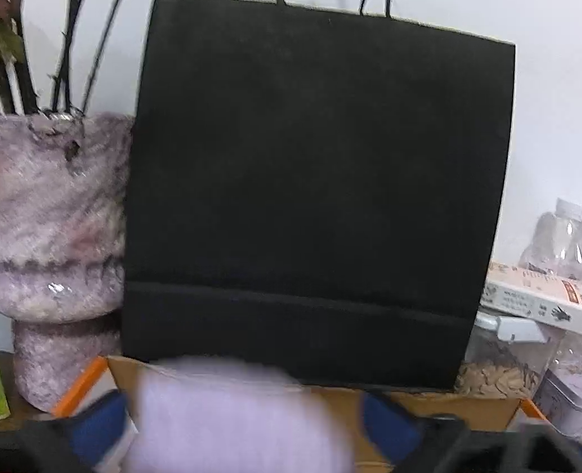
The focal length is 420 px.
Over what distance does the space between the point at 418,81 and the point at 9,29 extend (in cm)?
26.1

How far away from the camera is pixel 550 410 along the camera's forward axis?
0.328 metres

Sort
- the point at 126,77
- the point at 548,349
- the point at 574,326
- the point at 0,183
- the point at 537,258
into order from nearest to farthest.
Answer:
the point at 0,183 < the point at 574,326 < the point at 548,349 < the point at 126,77 < the point at 537,258

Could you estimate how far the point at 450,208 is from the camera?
0.265 metres

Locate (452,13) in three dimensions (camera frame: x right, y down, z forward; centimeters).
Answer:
(16.2, -22.3, 34.7)

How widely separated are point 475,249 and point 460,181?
4.7 centimetres

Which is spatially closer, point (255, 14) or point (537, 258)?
point (255, 14)

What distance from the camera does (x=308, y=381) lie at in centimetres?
28.4

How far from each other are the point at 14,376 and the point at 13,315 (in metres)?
0.116

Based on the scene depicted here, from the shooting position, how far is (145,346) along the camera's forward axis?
0.274 m

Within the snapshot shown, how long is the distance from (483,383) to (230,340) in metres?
0.217

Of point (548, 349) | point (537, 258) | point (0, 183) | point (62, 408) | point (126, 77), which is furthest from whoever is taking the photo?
point (537, 258)

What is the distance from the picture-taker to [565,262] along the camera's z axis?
1.305 ft

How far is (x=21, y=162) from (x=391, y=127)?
0.238 metres

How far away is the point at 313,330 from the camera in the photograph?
27.9 cm

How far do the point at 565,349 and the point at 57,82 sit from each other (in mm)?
526

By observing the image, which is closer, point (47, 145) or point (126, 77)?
point (47, 145)

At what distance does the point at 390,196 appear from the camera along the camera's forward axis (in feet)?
0.869

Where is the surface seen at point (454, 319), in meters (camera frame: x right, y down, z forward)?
(0.119, 0.056, 0.281)

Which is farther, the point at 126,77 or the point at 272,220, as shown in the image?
the point at 126,77

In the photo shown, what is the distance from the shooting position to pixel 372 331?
0.281 metres

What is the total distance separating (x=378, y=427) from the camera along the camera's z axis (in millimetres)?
127

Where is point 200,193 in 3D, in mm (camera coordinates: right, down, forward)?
(-57, -28, 261)
